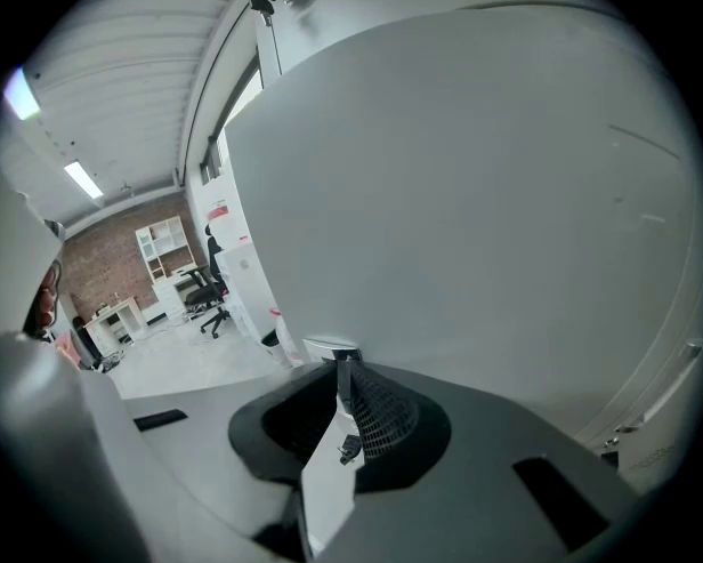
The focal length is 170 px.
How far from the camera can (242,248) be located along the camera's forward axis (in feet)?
3.542

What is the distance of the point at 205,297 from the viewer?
61.57 inches

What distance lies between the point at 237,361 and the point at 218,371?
19.8 cm

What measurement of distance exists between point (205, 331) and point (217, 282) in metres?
0.658

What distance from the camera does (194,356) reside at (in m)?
1.314

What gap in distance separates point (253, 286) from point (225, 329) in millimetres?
1049

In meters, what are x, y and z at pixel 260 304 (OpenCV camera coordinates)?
(-0.673, 0.171, 1.186)

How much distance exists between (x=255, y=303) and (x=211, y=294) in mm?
933

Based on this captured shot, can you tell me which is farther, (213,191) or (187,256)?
(187,256)

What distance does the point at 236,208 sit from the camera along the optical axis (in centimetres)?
100.8

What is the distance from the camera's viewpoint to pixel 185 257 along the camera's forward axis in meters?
2.858

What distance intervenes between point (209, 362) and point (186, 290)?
2.560 meters

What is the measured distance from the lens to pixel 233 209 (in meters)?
0.993

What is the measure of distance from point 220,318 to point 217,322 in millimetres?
79

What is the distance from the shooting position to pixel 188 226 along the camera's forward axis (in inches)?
111.39

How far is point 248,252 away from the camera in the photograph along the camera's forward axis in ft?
3.633

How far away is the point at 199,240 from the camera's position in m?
3.059

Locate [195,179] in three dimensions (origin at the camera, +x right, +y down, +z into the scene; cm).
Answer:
(-282.1, -186.3, 218.9)

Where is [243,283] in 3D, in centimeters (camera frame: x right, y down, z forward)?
(-76.8, 1.7, 110.7)
